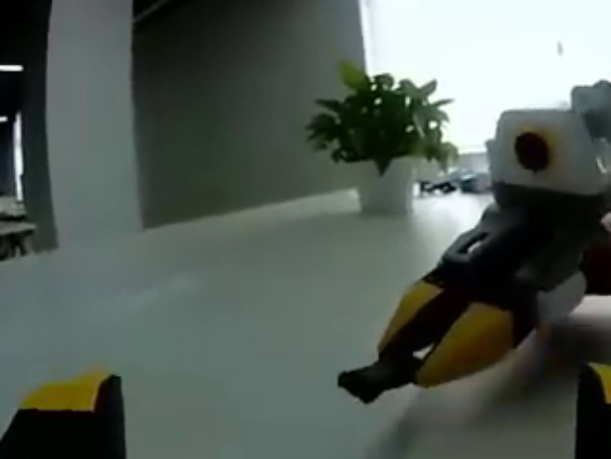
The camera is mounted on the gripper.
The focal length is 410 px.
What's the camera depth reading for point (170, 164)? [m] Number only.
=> 3.48
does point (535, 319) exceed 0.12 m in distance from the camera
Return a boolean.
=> True
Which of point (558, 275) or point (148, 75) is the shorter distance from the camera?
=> point (558, 275)
